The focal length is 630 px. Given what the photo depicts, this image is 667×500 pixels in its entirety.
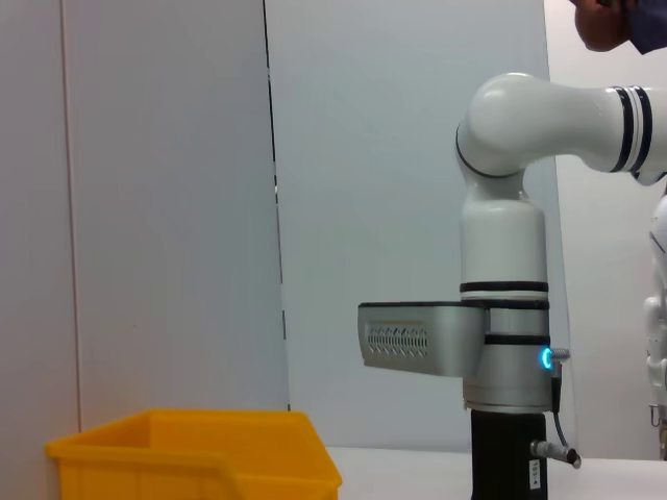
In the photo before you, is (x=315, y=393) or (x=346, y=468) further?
(x=315, y=393)

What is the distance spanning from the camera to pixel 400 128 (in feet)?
2.970

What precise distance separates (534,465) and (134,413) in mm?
396

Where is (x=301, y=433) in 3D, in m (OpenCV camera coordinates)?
(-0.023, 0.169, 0.593)

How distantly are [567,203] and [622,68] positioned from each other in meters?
0.540

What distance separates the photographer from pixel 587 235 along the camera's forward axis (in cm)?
244.8

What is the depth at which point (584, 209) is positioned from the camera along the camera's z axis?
2.450 meters

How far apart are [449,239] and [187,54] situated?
41.9cm

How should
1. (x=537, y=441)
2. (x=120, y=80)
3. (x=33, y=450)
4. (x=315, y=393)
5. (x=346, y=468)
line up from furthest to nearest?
(x=315, y=393), (x=346, y=468), (x=120, y=80), (x=33, y=450), (x=537, y=441)

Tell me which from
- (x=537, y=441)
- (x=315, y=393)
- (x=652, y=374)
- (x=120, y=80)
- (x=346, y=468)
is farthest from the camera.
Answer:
(x=652, y=374)

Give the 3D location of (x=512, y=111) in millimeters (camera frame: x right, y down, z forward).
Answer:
(133, -101, 457)

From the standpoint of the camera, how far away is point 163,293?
707 mm

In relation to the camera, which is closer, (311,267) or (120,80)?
(120,80)

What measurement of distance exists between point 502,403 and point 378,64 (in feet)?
1.968

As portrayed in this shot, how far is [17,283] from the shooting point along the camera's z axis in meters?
0.531

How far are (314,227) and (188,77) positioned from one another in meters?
0.288

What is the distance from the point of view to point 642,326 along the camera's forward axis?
2360mm

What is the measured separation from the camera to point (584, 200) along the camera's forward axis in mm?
2448

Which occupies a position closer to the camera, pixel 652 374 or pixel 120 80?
pixel 120 80

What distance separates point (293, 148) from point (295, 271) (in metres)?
0.187

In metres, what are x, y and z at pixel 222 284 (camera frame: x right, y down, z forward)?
(-0.134, 0.042, 0.819)

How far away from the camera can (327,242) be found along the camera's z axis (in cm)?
94.2

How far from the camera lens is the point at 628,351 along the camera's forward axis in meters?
2.376
